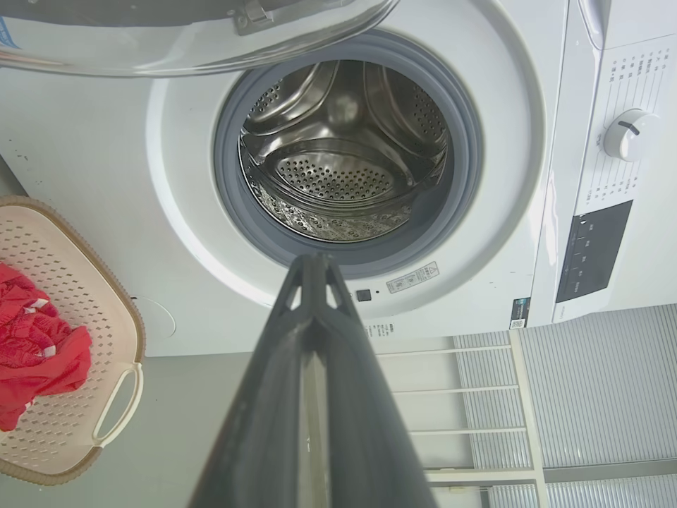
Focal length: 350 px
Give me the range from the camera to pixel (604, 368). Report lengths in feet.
Roughly 6.2 feet.

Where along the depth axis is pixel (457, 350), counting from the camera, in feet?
Close to 6.6 feet.

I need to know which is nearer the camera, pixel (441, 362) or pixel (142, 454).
Closer: pixel (142, 454)

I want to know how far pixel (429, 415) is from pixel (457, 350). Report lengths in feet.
Somewhere around 1.3 feet.

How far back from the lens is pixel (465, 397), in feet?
6.5 feet, roughly.

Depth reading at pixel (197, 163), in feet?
Roughly 1.5 feet.

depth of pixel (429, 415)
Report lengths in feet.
6.6 feet, roughly.

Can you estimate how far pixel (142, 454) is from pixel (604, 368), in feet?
Roughly 7.1 feet in a straight line.

